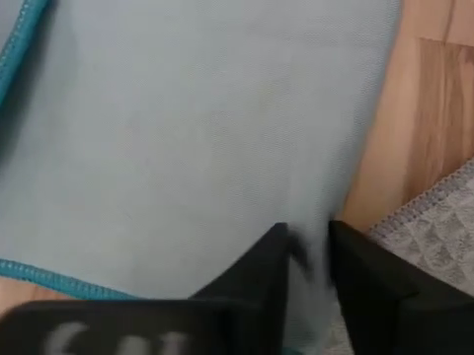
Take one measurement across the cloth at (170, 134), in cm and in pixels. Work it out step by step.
Real size ≈ 12.0 cm
Opposite edges: (7, 98), (349, 175)
Apparent size = √((349 − 7)² + (175 − 98)²) = 351 px
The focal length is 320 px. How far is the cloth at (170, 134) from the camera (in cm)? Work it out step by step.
Depth = focal length × real size / apparent size = 320 × 12.0 / 351 = 10.9 cm
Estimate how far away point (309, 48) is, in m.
0.102
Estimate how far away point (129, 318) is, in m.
0.035
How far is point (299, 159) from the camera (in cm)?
10.4
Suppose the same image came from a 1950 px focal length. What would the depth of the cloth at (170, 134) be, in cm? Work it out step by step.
Depth = focal length × real size / apparent size = 1950 × 12.0 / 351 = 66.7 cm
